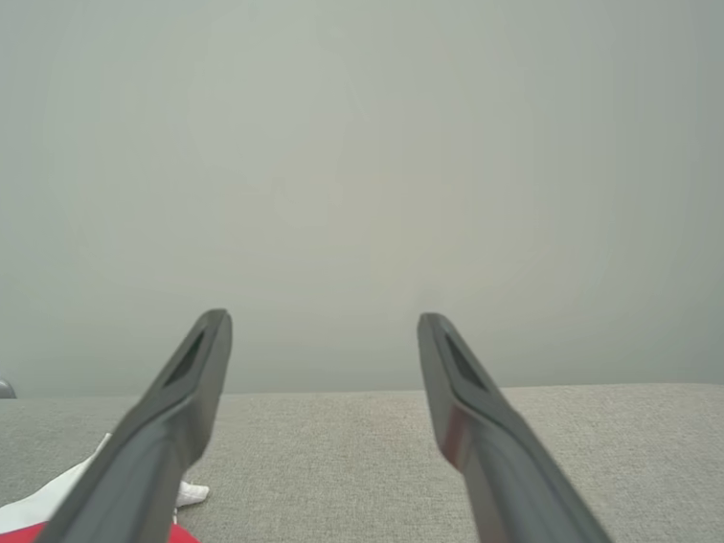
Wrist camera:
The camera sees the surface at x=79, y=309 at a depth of 0.648 m.
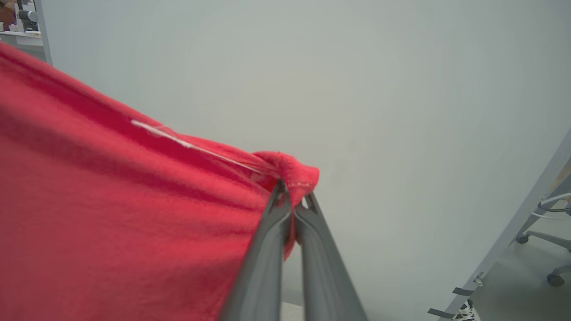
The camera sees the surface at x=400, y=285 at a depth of 0.465 m.
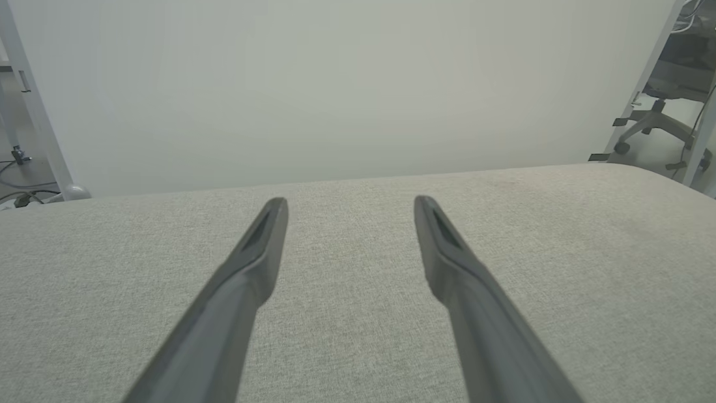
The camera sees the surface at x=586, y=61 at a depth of 0.593 m.
